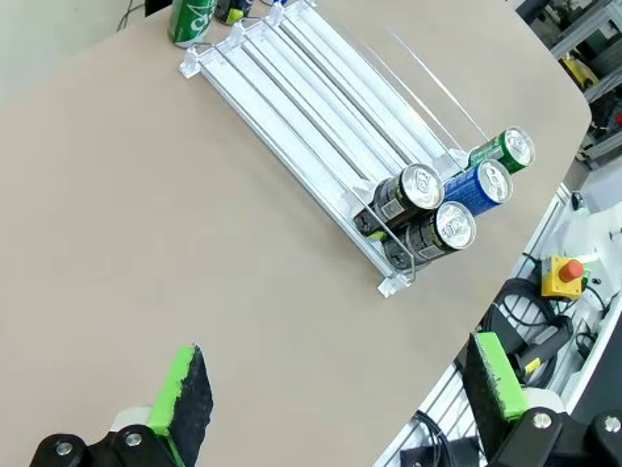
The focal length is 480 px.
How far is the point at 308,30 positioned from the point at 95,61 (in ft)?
0.975

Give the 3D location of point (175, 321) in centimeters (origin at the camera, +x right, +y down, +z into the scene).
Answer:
(-13.9, 9.1, 47.2)

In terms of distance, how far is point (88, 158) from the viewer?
1.573 ft

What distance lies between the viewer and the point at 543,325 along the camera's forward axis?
850 millimetres

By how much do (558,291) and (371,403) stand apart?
19.41 inches

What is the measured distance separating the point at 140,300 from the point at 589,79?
2617mm

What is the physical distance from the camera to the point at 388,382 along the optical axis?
1.781ft

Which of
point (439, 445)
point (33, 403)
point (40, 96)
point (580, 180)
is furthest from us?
point (580, 180)

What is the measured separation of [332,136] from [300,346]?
0.866ft

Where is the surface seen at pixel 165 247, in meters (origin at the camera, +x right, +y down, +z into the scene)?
(-0.154, 0.016, 0.488)

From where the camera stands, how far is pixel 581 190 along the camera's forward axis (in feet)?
7.140

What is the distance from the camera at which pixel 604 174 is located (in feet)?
6.704

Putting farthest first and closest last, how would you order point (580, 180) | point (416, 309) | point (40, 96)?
point (580, 180) > point (416, 309) > point (40, 96)

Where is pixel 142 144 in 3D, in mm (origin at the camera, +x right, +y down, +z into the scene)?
(-189, -100, 507)

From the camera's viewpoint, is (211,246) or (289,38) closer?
(211,246)

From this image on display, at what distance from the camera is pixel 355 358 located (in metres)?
0.536

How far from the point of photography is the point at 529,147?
54.0 centimetres

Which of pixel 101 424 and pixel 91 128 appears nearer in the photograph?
pixel 101 424

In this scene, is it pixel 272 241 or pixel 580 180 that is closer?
pixel 272 241

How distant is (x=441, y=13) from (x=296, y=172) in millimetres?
464

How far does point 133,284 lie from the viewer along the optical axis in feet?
1.526

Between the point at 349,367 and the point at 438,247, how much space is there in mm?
170

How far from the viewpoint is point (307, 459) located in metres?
0.482
